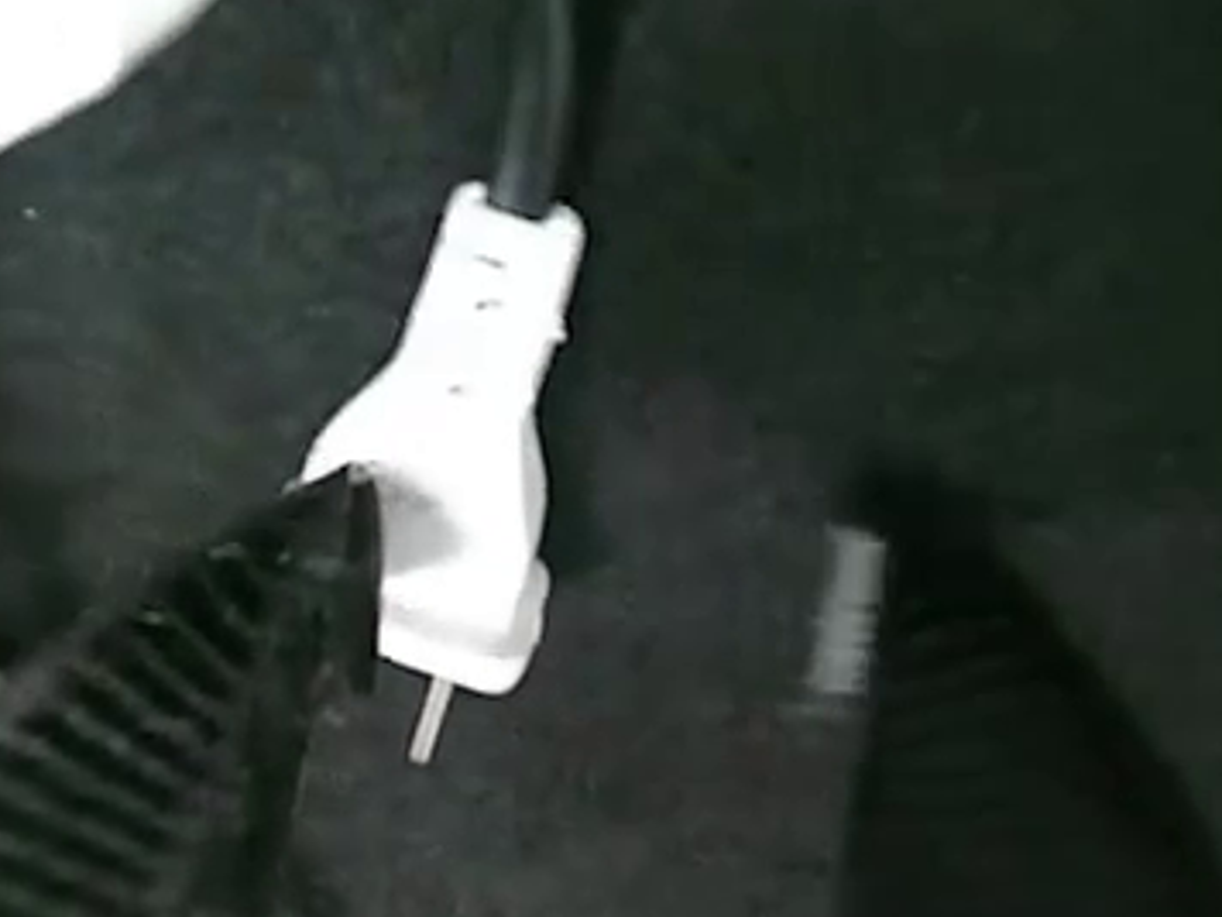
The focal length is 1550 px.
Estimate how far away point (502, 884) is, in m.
0.157
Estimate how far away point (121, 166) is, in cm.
10.9
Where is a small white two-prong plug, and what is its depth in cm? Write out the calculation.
Position in the image: (461, 479)
Opposite edges: (310, 459), (543, 482)
Apparent size = √((543 − 310)² + (482 − 459)²) = 234 px
Real size ≈ 1.8 cm
Depth = focal length × real size ÷ apparent size = 1550 × 1.8 ÷ 234 = 11.9 cm
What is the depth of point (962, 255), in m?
0.107
